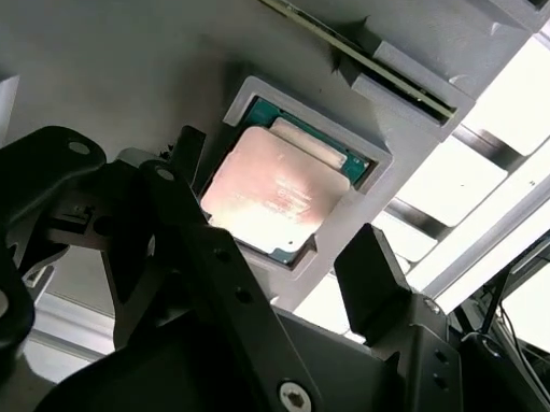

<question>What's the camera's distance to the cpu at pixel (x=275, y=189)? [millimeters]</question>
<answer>149 mm</answer>
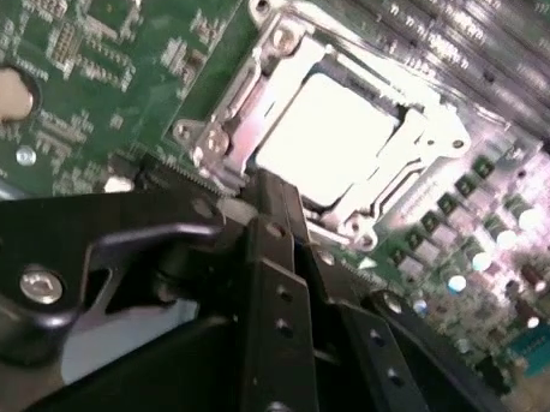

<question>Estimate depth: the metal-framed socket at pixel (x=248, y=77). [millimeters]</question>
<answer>176 mm</answer>
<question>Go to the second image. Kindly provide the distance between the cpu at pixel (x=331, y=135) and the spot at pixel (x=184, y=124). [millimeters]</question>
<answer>58 mm</answer>
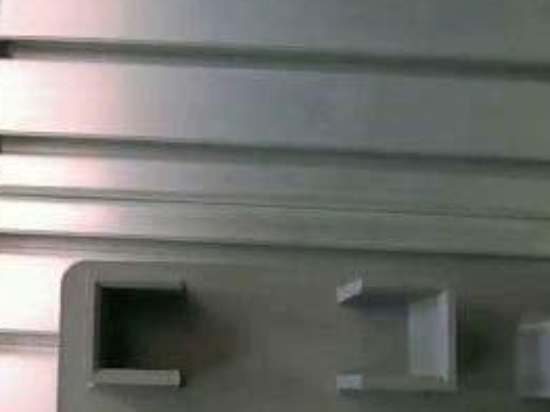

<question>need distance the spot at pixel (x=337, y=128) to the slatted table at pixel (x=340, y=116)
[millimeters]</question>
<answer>5 mm</answer>
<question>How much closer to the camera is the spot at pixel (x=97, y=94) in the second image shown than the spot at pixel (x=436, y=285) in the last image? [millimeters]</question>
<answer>104 mm</answer>
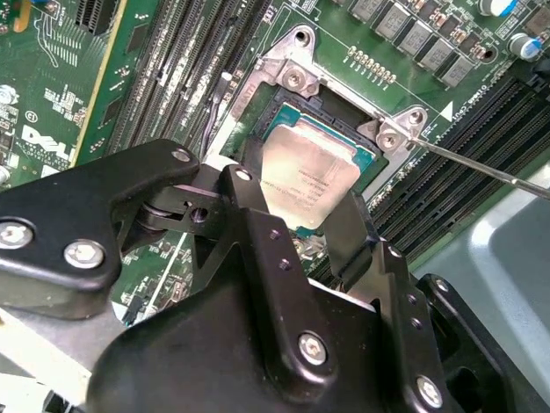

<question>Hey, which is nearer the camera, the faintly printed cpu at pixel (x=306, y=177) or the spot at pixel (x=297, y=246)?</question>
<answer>the faintly printed cpu at pixel (x=306, y=177)</answer>
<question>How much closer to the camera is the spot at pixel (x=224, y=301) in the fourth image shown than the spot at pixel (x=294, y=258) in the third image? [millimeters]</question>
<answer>261 mm</answer>
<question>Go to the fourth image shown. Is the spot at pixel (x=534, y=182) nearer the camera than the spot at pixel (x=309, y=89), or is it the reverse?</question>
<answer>the spot at pixel (x=309, y=89)</answer>
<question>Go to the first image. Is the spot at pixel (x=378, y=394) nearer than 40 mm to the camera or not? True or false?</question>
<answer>false</answer>
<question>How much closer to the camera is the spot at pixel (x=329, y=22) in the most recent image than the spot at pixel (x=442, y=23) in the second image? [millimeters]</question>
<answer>51 mm</answer>
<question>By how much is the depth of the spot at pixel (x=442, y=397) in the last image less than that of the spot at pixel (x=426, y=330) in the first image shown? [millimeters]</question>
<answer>33 mm</answer>
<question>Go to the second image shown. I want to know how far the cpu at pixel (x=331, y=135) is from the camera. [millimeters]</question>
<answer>185 mm</answer>
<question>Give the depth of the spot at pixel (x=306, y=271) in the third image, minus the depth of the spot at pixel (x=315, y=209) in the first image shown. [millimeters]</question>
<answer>171 mm</answer>
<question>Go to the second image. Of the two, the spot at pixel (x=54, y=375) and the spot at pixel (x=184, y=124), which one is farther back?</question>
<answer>the spot at pixel (x=184, y=124)</answer>
